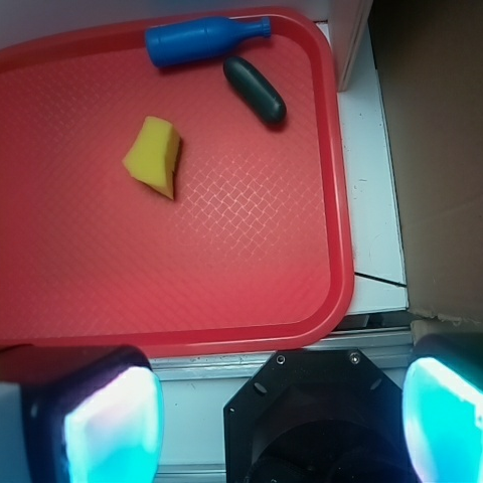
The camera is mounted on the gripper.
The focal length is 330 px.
Prompt: What is the maximum extent of the pickle in metres?
Response: Around 0.076 meters long.

Prompt: What's the actual width across the pickle in metres?
Response: It measures about 0.028 meters.

Prompt: i need the depth for the pickle
I need it in metres.
Response: Its depth is about 0.299 meters.

